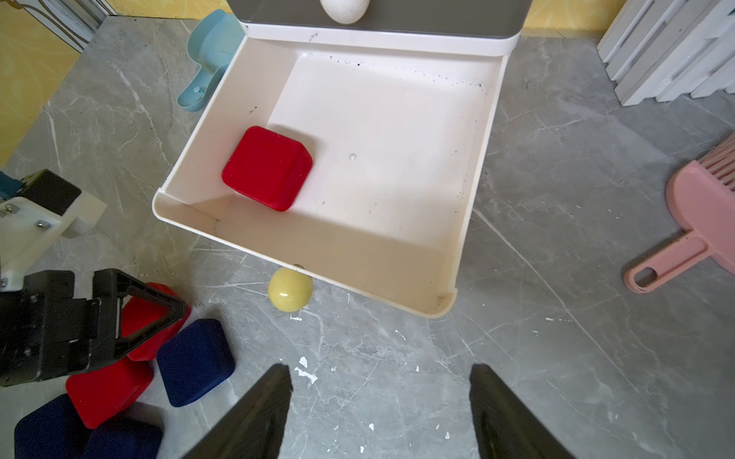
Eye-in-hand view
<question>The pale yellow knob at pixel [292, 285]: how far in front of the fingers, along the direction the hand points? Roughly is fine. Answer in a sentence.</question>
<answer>In the pointing direction, the distance still to close between the jaws and the pale yellow knob at pixel [292, 285] is 7 cm.</answer>
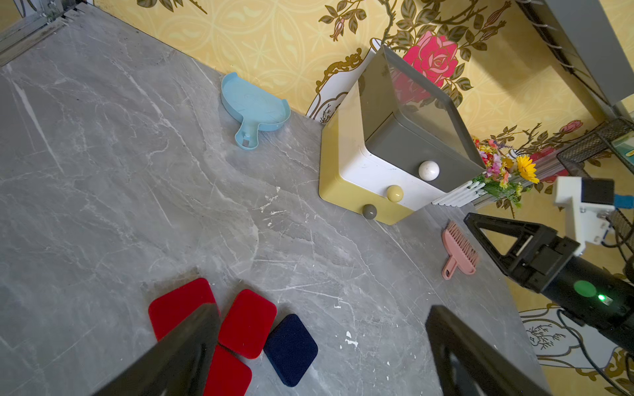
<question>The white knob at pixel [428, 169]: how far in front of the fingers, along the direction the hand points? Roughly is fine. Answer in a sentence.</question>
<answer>In the pointing direction, the distance still to close between the jaws and the white knob at pixel [428, 169] is 25 cm.</answer>
